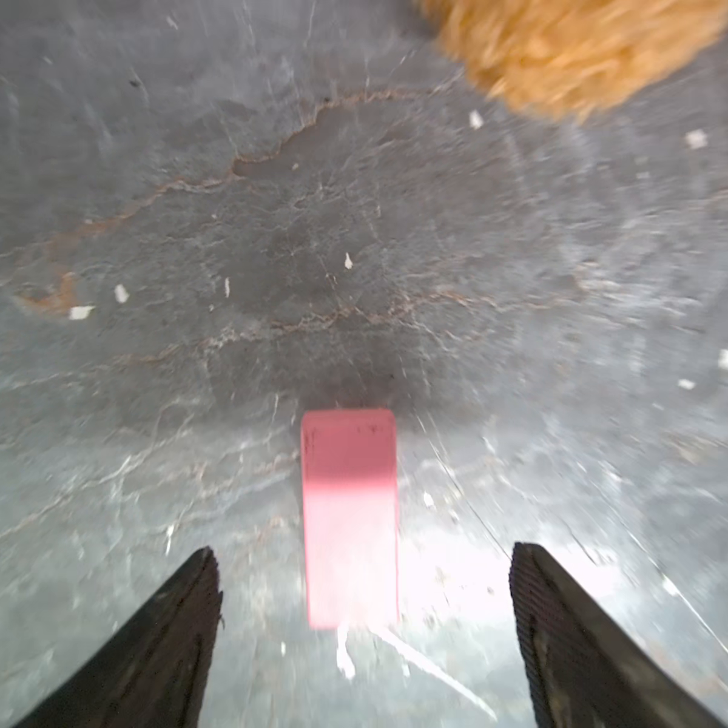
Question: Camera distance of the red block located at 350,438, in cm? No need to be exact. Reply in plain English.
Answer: The red block located at 350,438 sits 12 centimetres from the camera.

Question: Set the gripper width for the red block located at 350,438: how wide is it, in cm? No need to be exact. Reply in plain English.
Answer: For the red block located at 350,438, the width is 3 centimetres.

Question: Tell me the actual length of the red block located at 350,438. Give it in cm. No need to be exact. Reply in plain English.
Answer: The real-world length of the red block located at 350,438 comes to approximately 6 centimetres.

